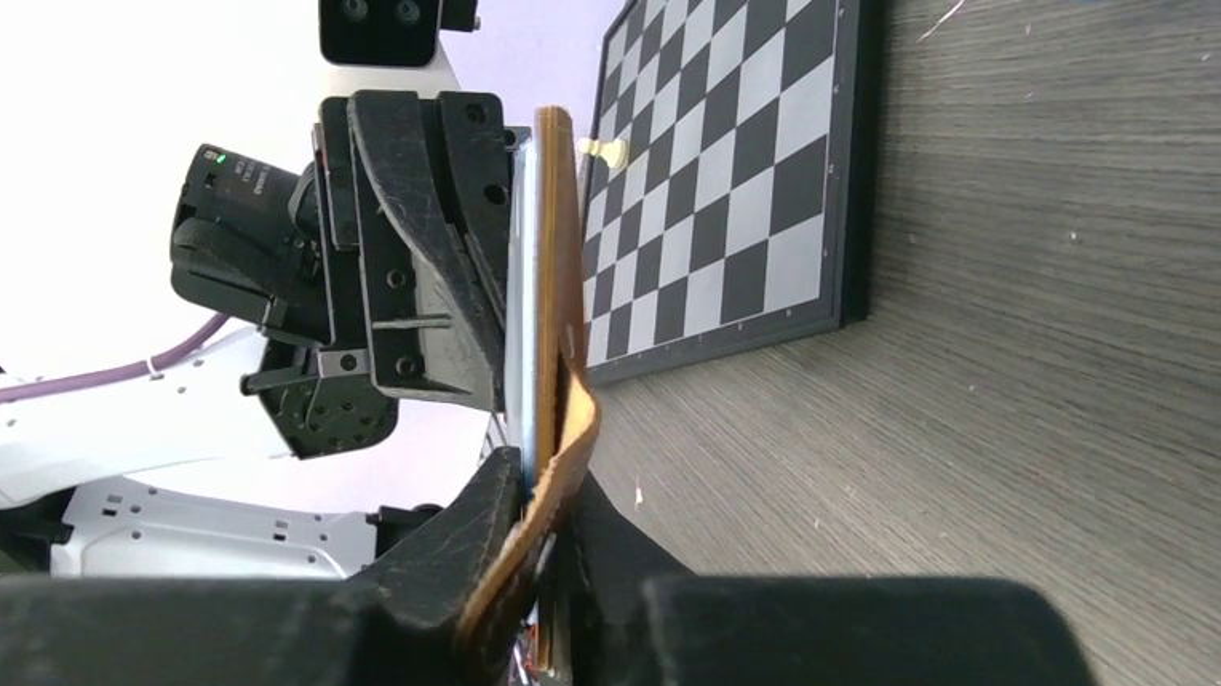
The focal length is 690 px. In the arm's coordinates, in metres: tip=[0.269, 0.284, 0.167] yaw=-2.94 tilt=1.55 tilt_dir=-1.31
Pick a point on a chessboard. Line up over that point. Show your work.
Chessboard: pixel (726, 219)
Where the gripper would land: (1044, 559)
Error right in the picture ~ -0.064 m
Error up in the picture ~ 0.199 m
Picture right, in the arm's axes = (cos(yaw), sin(yaw)) = (cos(-2.94), sin(-2.94)) = (-0.980, -0.200)
Picture up, in the arm's axes = (-sin(yaw), cos(yaw)) = (0.200, -0.980)
Move = error right * picture right + error up * picture up = -0.064 * (-0.980, -0.200) + 0.199 * (0.200, -0.980) = (0.103, -0.182) m
New position = tip + move = (0.269, 0.284) + (0.103, -0.182) = (0.372, 0.102) m
Distance to move = sqrt(0.103**2 + (-0.182)**2) = 0.209 m
Lined up before moving (within 0.02 m)? 0.209 >= 0.02, so no
